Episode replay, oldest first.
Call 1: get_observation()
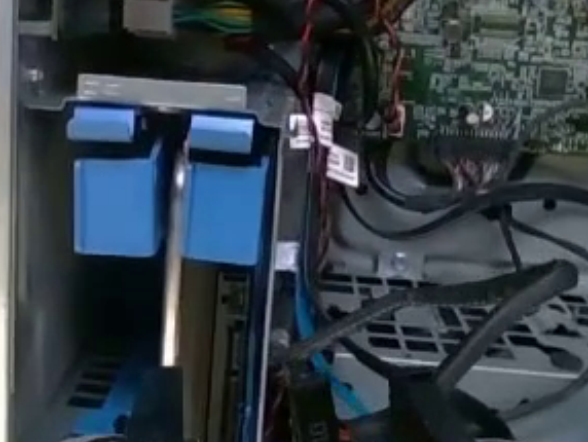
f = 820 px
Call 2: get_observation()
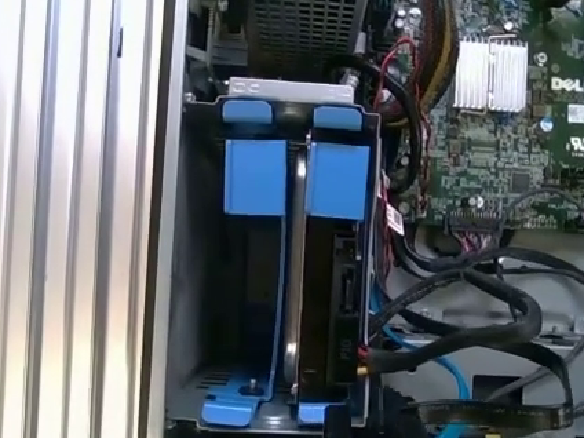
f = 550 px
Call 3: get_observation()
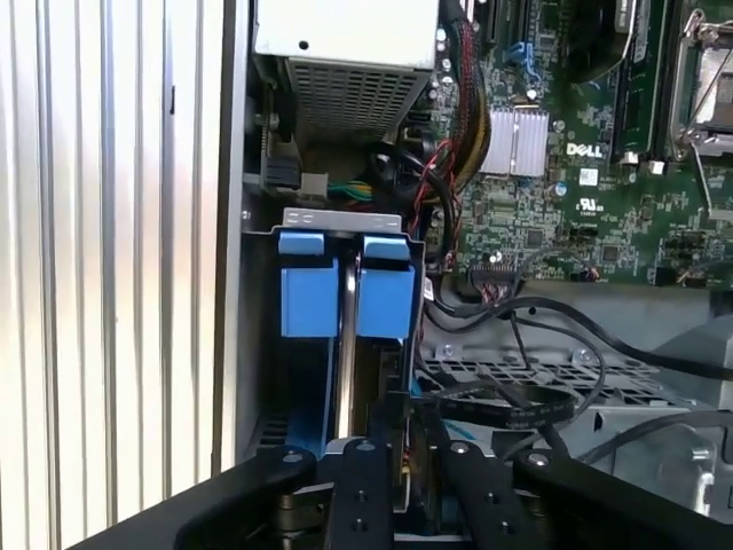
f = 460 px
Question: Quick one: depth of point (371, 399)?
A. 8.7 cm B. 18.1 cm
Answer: B

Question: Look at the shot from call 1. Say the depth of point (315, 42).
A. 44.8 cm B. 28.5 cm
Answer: B

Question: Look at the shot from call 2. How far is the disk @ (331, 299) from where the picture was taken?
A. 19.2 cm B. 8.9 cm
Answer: A

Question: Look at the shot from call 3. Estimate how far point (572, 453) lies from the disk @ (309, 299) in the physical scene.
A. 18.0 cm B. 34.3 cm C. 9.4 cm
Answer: A

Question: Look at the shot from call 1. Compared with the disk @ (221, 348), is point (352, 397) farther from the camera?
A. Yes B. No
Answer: A

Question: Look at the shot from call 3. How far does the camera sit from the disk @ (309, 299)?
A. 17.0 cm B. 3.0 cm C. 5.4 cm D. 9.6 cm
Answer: A

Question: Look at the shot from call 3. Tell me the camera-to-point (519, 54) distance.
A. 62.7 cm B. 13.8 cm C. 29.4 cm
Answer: C

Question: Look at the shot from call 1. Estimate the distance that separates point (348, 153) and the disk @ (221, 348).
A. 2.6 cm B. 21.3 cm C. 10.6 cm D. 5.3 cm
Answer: C

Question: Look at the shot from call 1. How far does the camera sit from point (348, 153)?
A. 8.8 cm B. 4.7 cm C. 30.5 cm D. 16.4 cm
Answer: C

